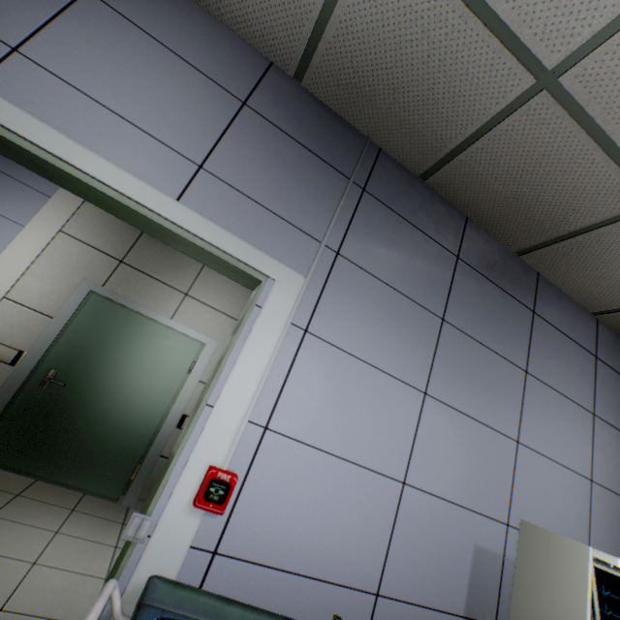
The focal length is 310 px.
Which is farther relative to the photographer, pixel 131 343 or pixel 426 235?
pixel 131 343

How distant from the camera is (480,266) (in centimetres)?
221

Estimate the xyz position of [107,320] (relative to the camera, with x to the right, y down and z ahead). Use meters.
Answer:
(-2.59, 0.13, 3.96)

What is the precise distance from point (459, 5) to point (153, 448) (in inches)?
187

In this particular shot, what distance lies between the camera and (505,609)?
172 centimetres

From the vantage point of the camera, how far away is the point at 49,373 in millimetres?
3615

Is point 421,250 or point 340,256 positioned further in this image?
point 421,250

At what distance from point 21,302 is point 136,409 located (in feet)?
5.97

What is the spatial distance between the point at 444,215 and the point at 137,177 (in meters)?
1.87

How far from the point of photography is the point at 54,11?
1369 mm

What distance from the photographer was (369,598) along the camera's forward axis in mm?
1426

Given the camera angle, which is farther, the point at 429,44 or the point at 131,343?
the point at 131,343

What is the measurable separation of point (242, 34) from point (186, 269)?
325 cm

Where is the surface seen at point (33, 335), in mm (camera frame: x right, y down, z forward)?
(-3248, 301, 3641)

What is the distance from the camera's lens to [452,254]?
6.95 feet

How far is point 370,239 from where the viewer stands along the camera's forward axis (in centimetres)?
185

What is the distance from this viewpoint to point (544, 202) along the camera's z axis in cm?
195

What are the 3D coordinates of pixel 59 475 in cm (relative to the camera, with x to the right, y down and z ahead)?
(-281, 186, 348)

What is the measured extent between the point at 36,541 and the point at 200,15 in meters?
3.82

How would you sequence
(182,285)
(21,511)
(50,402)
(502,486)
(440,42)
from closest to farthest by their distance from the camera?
(440,42)
(502,486)
(21,511)
(50,402)
(182,285)

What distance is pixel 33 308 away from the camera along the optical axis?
369 centimetres

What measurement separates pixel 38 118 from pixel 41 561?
2915mm

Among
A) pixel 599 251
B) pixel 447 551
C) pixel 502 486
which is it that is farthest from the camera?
pixel 599 251
